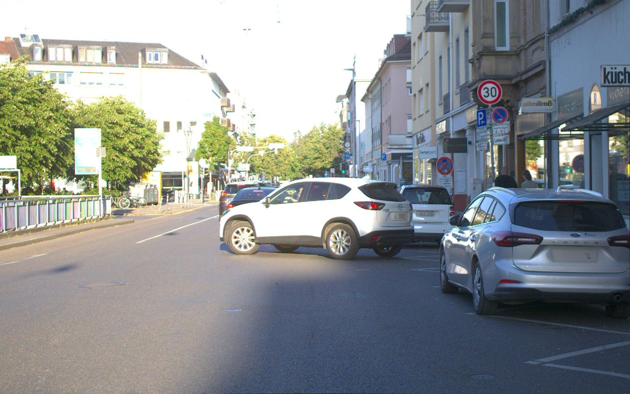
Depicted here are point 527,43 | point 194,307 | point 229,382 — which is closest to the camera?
point 229,382

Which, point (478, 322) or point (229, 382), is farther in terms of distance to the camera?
point (478, 322)

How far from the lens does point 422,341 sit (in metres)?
10.7

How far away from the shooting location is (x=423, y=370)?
29.8 feet

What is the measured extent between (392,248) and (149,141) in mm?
53380

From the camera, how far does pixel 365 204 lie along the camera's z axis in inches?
886

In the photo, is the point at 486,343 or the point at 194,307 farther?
the point at 194,307

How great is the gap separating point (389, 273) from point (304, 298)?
4.51 m

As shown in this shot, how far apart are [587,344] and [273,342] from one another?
2962 mm

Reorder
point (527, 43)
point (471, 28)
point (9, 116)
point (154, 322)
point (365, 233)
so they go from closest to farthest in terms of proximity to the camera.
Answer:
point (154, 322) → point (365, 233) → point (527, 43) → point (471, 28) → point (9, 116)

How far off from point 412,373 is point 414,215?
14.0 m

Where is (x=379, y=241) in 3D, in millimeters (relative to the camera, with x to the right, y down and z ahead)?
(1315, 945, 22220)

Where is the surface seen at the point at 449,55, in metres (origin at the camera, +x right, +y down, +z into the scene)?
(6.78, -6.77, 55.79)

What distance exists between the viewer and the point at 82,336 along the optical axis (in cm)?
1092

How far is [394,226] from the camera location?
73.3 feet

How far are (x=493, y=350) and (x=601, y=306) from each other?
3058 mm

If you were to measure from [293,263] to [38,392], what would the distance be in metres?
13.5

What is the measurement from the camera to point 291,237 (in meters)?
23.6

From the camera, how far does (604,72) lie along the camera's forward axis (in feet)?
81.4

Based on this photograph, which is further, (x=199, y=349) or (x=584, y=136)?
(x=584, y=136)

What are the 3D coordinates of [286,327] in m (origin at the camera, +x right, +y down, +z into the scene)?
(-0.27, 1.38, 11.61)

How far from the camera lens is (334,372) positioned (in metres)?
8.92

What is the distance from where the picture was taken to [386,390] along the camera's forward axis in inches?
321
